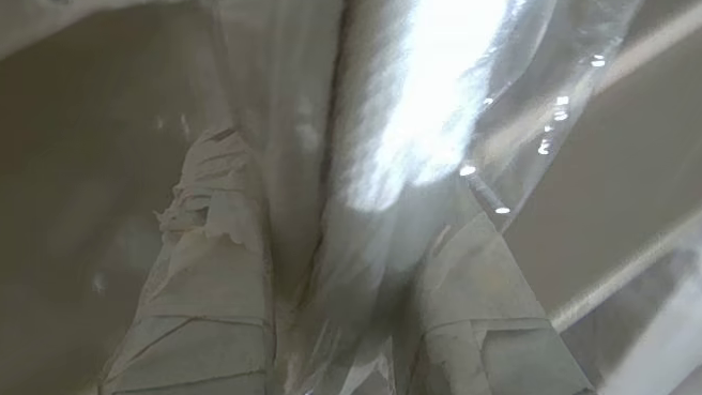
Q: Does the spot at pixel (165, 79) lie farther from the camera than the spot at pixel (76, 380)?
A: yes
Q: I want to know how far the spot at pixel (141, 137) is from the camera.
A: 25.6cm
Q: how far the spot at pixel (667, 31) from the spot at pixel (580, 195)
A: 8.3cm
